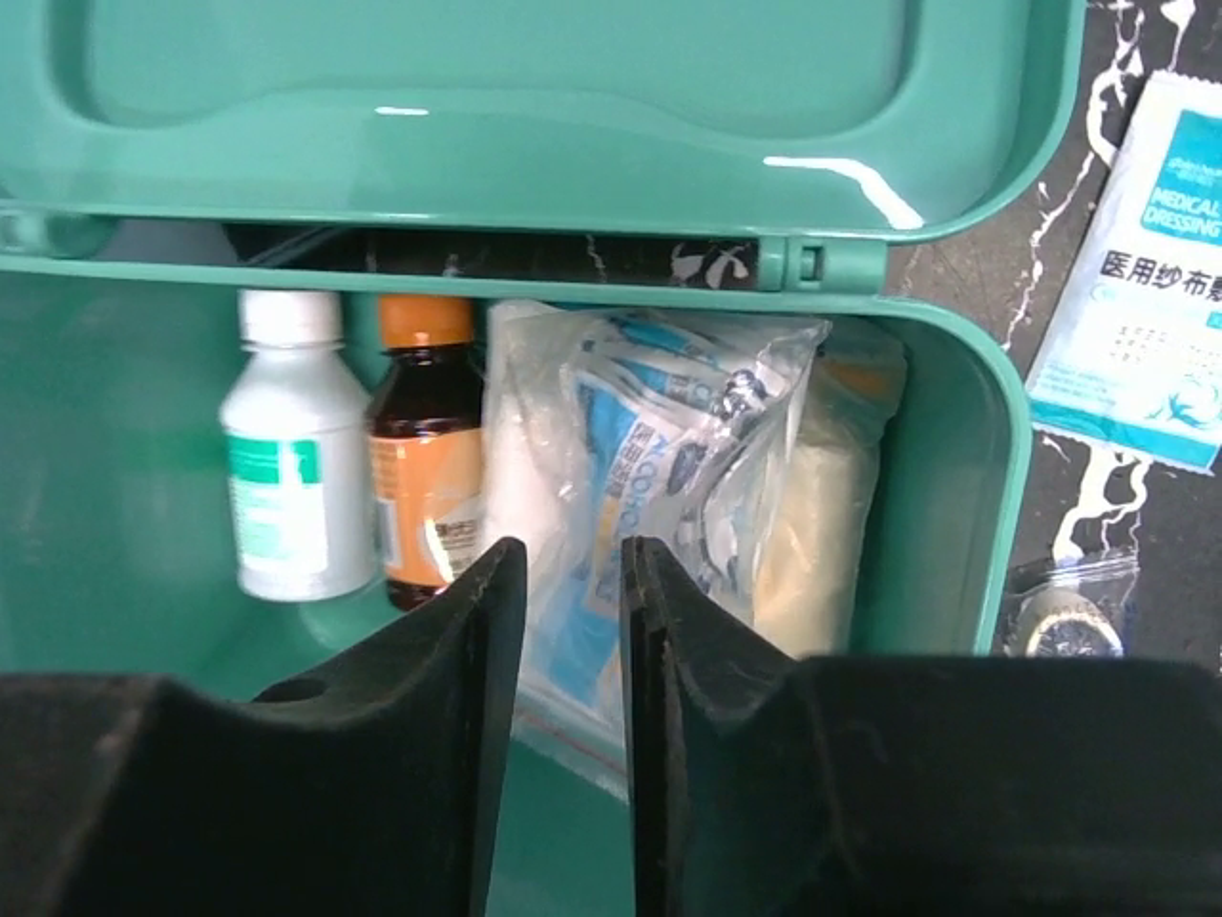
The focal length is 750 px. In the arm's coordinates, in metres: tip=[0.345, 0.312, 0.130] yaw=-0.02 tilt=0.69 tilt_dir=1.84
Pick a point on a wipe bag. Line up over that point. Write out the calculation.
Wipe bag: at (634, 421)
Spot straight below the gripper: (598, 516)
Gap right in the image ≈ 0.010 m
Gap up in the image ≈ 0.024 m
Image right, in the arm's axes = (cos(yaw), sin(yaw)) = (cos(-0.02), sin(-0.02)) = (1.000, -0.020)
Image up, in the arm's axes = (-sin(yaw), cos(yaw)) = (0.020, 1.000)
Move = gap right × image right + gap up × image up = 0.010 × (1.000, -0.020) + 0.024 × (0.020, 1.000) = (0.010, 0.024) m
Target = tip + move = (0.345, 0.312) + (0.010, 0.024) = (0.355, 0.336) m
Length of the move = √(0.010² + 0.024²) = 0.026 m
Lined up before the move (within 0.02 m)? 0.026 ≥ 0.02, so no
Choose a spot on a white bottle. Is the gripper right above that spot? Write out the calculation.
White bottle: at (294, 409)
Spot straight below the gripper: (598, 516)
Gap right in the image ≈ -0.103 m
Gap up in the image ≈ 0.015 m
Image right, in the arm's axes = (cos(yaw), sin(yaw)) = (cos(-0.02), sin(-0.02)) = (1.000, -0.020)
Image up, in the arm's axes = (-sin(yaw), cos(yaw)) = (0.020, 1.000)
Move = gap right × image right + gap up × image up = -0.103 × (1.000, -0.020) + 0.015 × (0.020, 1.000) = (-0.103, 0.017) m
Target = tip + move = (0.345, 0.312) + (-0.103, 0.017) = (0.242, 0.329) m
Length of the move = √((-0.103)² + 0.017²) = 0.104 m
Lined up (within 0.02 m)? 0.104 ≥ 0.02, so no
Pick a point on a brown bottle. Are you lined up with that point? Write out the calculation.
Brown bottle: at (426, 449)
Spot straight below the gripper: (598, 516)
Gap right in the image ≈ -0.060 m
Gap up in the image ≈ 0.005 m
Image right, in the arm's axes = (cos(yaw), sin(yaw)) = (cos(-0.02), sin(-0.02)) = (1.000, -0.020)
Image up, in the arm's axes = (-sin(yaw), cos(yaw)) = (0.020, 1.000)
Move = gap right × image right + gap up × image up = -0.060 × (1.000, -0.020) + 0.005 × (0.020, 1.000) = (-0.060, 0.006) m
Target = tip + move = (0.345, 0.312) + (-0.060, 0.006) = (0.285, 0.318) m
Length of the move = √((-0.060)² + 0.006²) = 0.060 m
Lined up (within 0.02 m)? 0.060 ≥ 0.02, so no
